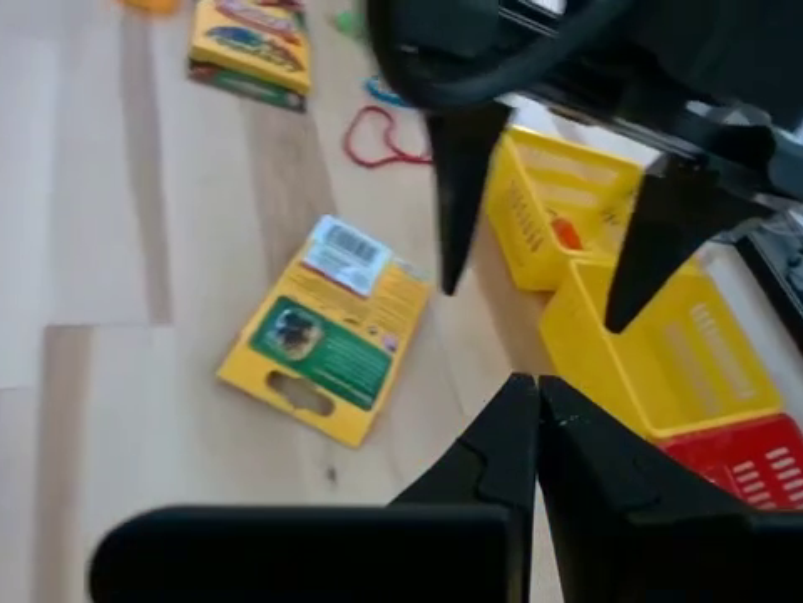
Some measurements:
How wide must the gripper open to fit around the card box? (in millimeters) Tell me briefly. -> Around 72 mm, I'd say.
Where along the depth axis is the card box, counting from the camera? (in millimeters) Tell me briefly. -> Somewhere near 259 mm.
